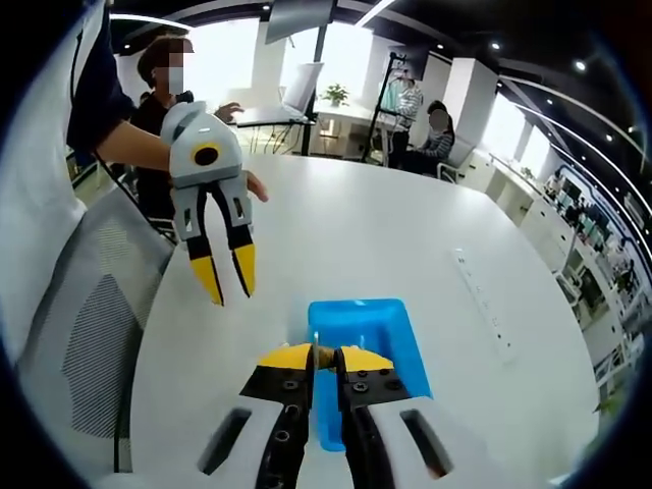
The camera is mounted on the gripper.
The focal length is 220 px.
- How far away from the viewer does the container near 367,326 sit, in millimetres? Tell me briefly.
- The estimated depth of the container near 367,326 from the camera is 284 mm.
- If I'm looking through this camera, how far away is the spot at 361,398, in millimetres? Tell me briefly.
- The spot at 361,398 is at a depth of 63 mm.
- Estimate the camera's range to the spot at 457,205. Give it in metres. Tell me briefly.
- Looking through the camera, the spot at 457,205 is about 0.668 m away.
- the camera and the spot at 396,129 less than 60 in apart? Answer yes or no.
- No
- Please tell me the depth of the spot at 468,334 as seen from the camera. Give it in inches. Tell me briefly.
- Looking through the camera, the spot at 468,334 is about 11.5 in away.
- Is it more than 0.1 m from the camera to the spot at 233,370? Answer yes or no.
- Yes
